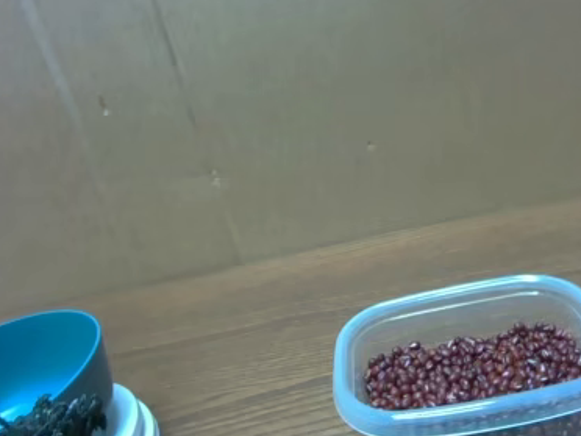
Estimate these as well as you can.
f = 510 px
If the image were mistakenly rotated a full 360 degrees, which side of centre would the blue bowl located at x=35, y=357 land on, left or right? Return JSON.
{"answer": "left"}
In an upside-down mirrored copy of this picture, flipped only top to bottom, which half holds the part of the blue bowl located at x=35, y=357: right or left? Return JSON.
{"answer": "left"}
